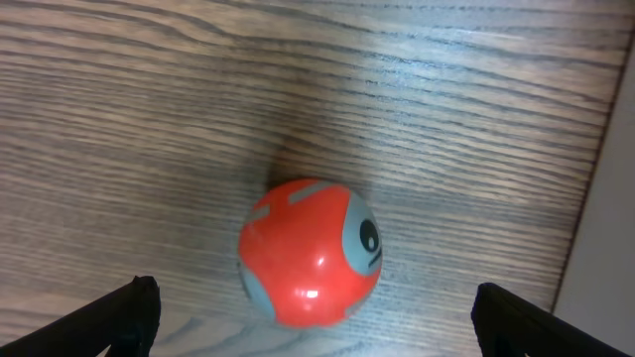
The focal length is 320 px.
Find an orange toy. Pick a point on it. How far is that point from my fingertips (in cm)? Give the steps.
Where the fingertips would meet: at (316, 293), depth ≈ 9.5 cm
Orange toy: at (310, 247), depth ≈ 10.7 cm
Ahead = object depth - fingertip depth = 10.7 - 9.5 = 1.2 cm
Right of the fingertips ≈ -0.2 cm
Down from the fingertips ≈ -1.1 cm
Distance = √(ahead² + right² + down²) = √(1.2² + (-0.2)² + (-1.1)²) = 1.6 cm
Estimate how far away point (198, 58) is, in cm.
14.5
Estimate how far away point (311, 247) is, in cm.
10.7
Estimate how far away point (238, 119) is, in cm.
15.1
